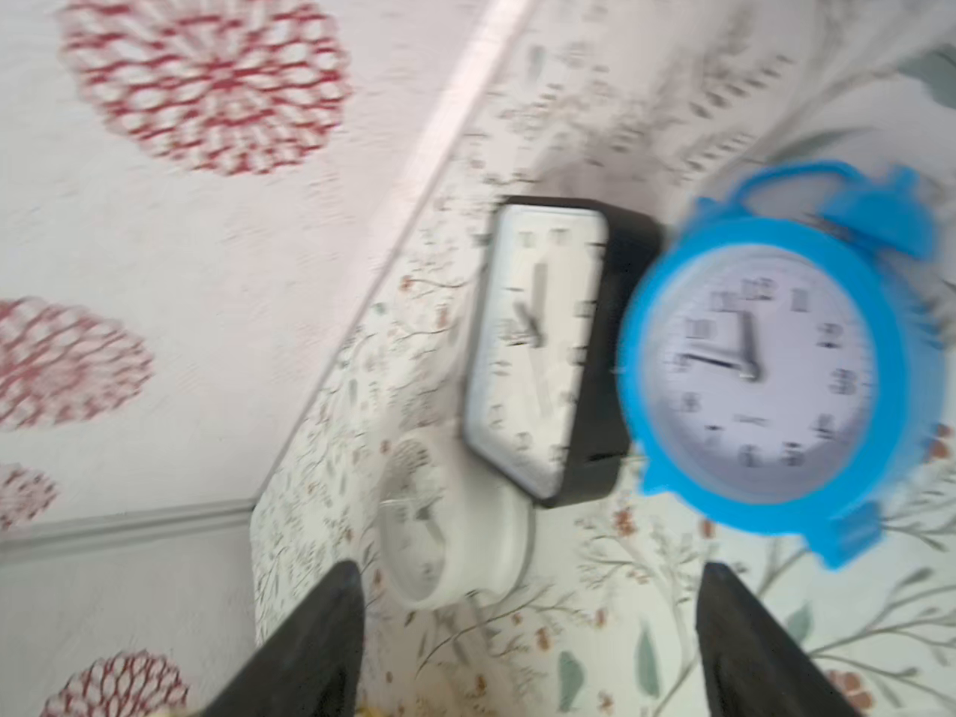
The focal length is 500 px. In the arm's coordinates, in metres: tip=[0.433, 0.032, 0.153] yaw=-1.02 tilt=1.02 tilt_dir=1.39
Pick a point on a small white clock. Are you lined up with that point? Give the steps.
Small white clock: at (440, 536)
Going straight down, the gripper lands at: (790, 513)
Error right in the image ~ -0.212 m
Error up in the image ~ -0.048 m
Image right, in the arm's axes = (cos(yaw), sin(yaw)) = (cos(-1.02), sin(-1.02)) = (0.523, -0.852)
Image up, in the arm's axes = (-sin(yaw), cos(yaw)) = (0.852, 0.523)
Move = error right * image right + error up * image up = -0.212 * (0.523, -0.852) + (-0.048) * (0.852, 0.523) = (-0.152, 0.156) m
Goal = tip + move = (0.433, 0.032) + (-0.152, 0.156) = (0.281, 0.188) m
Length of the move = sqrt((-0.152)**2 + 0.156**2) = 0.218 m
Lined up (within 0.02 m)? 0.218 >= 0.02, so no
